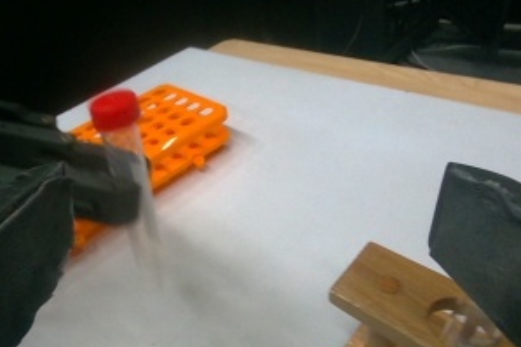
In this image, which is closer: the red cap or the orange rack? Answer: The nearer one is the red cap.
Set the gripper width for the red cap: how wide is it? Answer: Maybe 19 mm.
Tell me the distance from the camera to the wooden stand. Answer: Looks like 155 mm.
